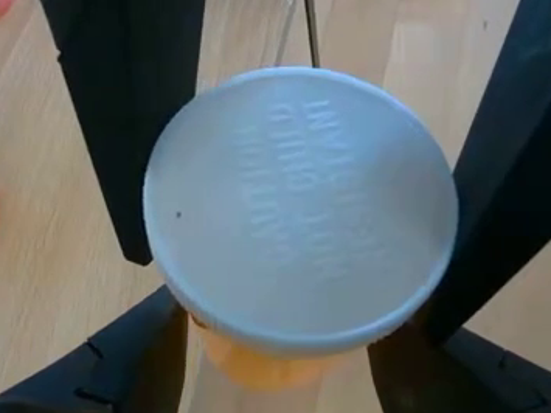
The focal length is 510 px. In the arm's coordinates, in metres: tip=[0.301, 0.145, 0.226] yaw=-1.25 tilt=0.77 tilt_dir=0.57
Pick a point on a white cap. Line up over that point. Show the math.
White cap: at (301, 210)
Spot straight below the gripper: (282, 309)
Gap right in the image ≈ 0.009 m
Gap up in the image ≈ 0.005 m
Image right, in the arm's axes = (cos(yaw), sin(yaw)) = (cos(-1.25), sin(-1.25)) = (0.315, -0.949)
Image up, in the arm's axes = (-sin(yaw), cos(yaw)) = (0.949, 0.315)
Move = gap right × image right + gap up × image up = 0.009 × (0.315, -0.949) + 0.005 × (0.949, 0.315) = (0.008, -0.007) m
Target = tip + move = (0.301, 0.145) + (0.008, -0.007) = (0.309, 0.138) m
Length of the move = √(0.008² + (-0.007)²) = 0.011 m
Lined up to begin with (within 0.02 m)? 0.011 < 0.02, so yes
